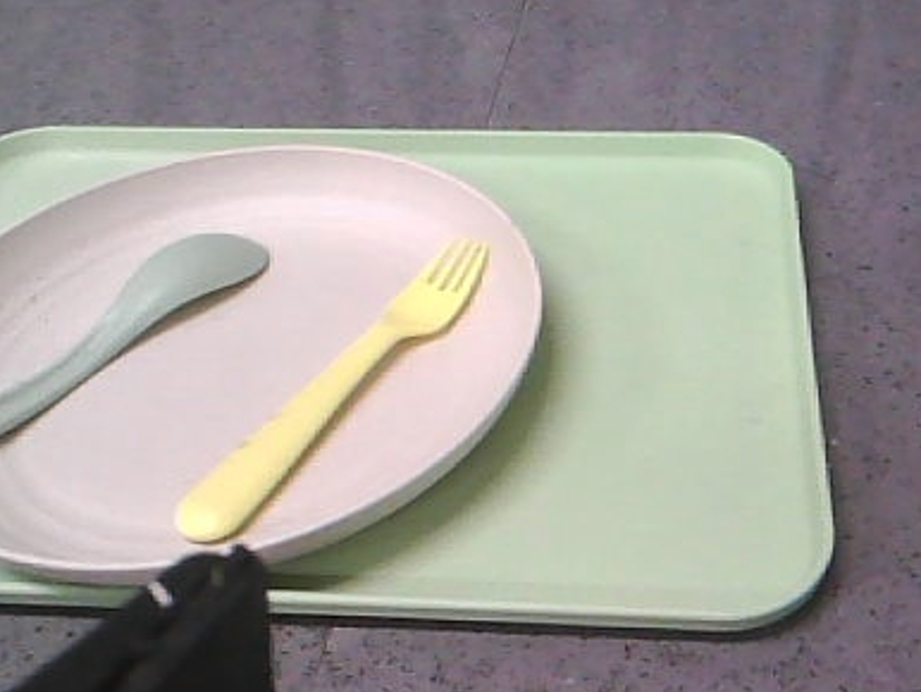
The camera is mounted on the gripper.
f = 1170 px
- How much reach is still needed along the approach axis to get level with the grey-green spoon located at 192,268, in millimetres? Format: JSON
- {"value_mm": 336}
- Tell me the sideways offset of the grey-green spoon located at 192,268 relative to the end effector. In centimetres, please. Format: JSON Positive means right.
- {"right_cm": -15.6}
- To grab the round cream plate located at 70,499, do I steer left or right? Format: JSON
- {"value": "left"}
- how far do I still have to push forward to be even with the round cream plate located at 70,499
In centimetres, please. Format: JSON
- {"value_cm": 24.4}
